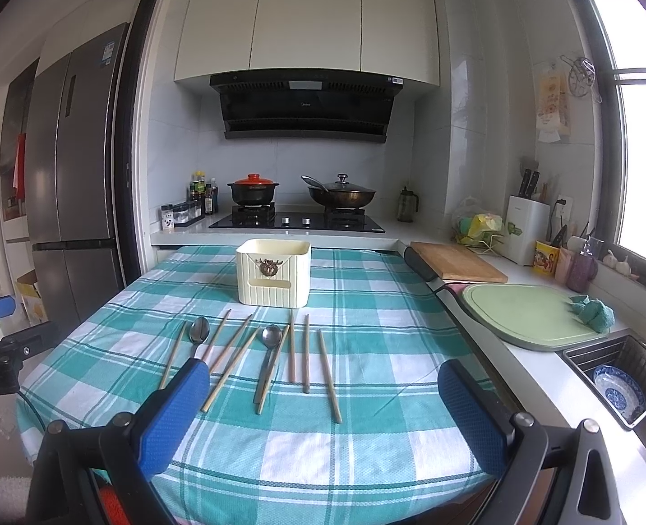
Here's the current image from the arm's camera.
How distant is pixel (376, 162) from pixel (276, 108) (cm)? Answer in JSON.
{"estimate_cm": 63.7}
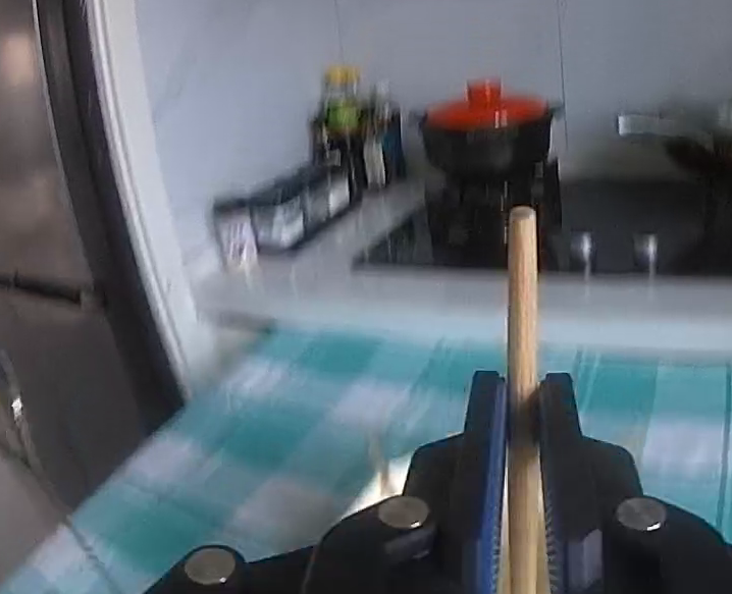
How distant is pixel (122, 506) from pixel (226, 327) (cm)? Answer in JSON.
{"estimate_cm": 42.7}
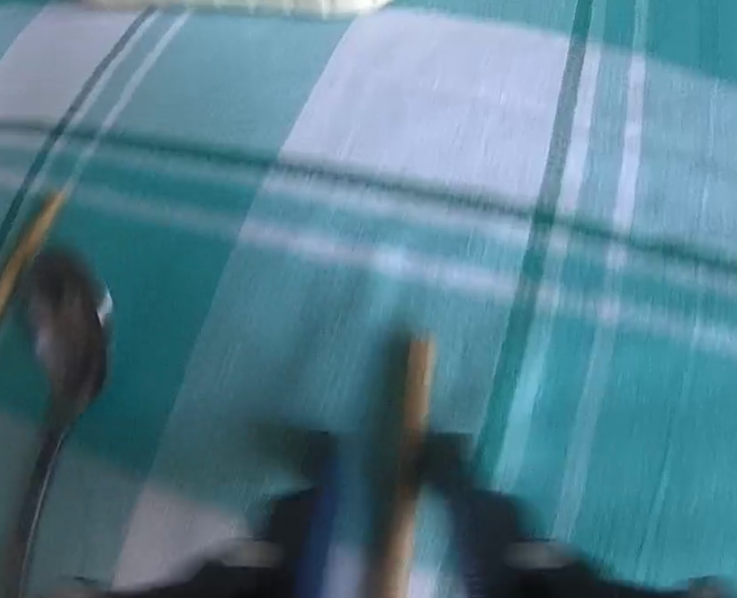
How distant is pixel (567, 238) from pixel (610, 384) (cm)? Answer in JSON.
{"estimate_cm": 4.1}
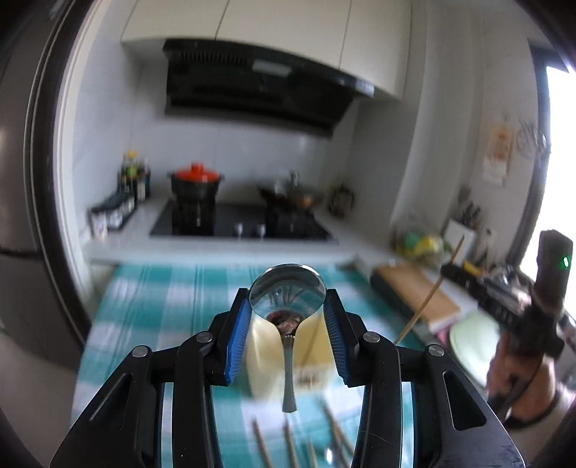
How distant is pixel (237, 108) from pixel (112, 346) (cm)? Answer in JSON.
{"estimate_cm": 102.9}
